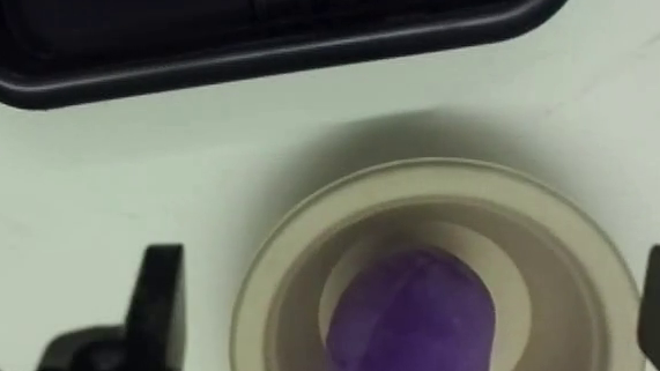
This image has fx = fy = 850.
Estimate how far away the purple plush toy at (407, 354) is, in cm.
30.6
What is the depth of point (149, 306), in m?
0.13
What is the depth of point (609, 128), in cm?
33.8
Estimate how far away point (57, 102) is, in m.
0.33
